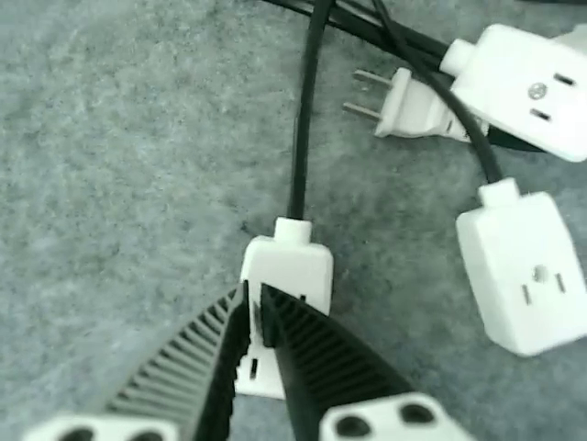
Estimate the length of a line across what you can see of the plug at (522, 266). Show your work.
Actual size ≈ 5.6 cm
Edge pixels: (495, 183), (549, 348)
Apparent size = √((549 - 495)² + (348 - 183)²) = 174 px
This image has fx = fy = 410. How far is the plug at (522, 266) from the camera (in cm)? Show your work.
Depth = focal length · actual size / apparent size = 410 · 5.6 / 174 = 13.2 cm
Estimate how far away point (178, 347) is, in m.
0.095
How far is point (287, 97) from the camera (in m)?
0.162
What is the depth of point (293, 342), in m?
0.100
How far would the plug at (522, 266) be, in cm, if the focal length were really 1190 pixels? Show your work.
Depth = focal length · actual size / apparent size = 1190 · 5.6 / 174 = 38.3 cm
